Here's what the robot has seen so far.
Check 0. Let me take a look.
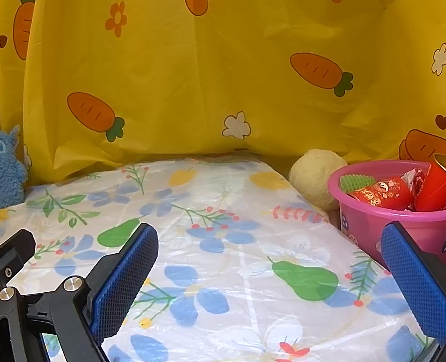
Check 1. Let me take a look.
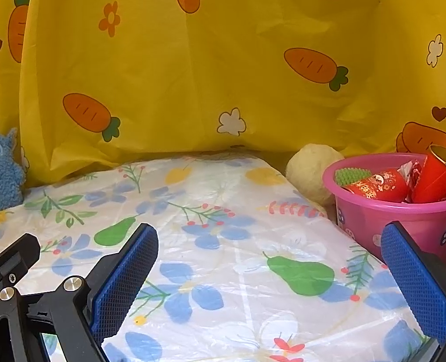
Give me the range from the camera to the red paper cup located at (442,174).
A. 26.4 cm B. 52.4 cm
A. 26.4 cm
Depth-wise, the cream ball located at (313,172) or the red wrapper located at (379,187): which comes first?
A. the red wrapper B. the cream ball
A. the red wrapper
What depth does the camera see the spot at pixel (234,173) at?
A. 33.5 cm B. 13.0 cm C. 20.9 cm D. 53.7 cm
D. 53.7 cm
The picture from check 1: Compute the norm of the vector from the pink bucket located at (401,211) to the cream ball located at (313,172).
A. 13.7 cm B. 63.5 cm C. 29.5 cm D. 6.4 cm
C. 29.5 cm
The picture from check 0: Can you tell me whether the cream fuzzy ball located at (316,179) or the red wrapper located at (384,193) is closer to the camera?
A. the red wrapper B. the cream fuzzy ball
A. the red wrapper
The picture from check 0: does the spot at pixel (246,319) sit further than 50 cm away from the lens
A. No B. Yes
A. No
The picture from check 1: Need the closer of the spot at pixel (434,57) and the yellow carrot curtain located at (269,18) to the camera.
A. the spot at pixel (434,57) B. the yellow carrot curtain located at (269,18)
A. the spot at pixel (434,57)
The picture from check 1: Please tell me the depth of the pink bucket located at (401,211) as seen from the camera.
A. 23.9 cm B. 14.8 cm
A. 23.9 cm
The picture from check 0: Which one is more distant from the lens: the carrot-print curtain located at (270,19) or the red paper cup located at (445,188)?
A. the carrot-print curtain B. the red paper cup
A. the carrot-print curtain
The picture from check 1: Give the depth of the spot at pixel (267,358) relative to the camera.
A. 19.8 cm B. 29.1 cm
A. 19.8 cm
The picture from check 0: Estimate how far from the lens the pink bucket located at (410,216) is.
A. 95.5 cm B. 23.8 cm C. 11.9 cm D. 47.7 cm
B. 23.8 cm
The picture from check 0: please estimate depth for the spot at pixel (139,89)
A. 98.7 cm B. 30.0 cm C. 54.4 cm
C. 54.4 cm
